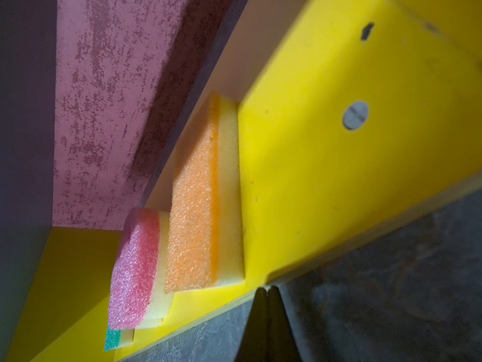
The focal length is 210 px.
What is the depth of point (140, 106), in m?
0.37
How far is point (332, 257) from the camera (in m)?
0.08
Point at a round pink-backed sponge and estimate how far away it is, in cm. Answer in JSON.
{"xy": [133, 276], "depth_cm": 17.0}
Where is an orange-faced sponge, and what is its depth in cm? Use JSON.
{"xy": [205, 235], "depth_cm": 11.3}
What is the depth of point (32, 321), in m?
0.29
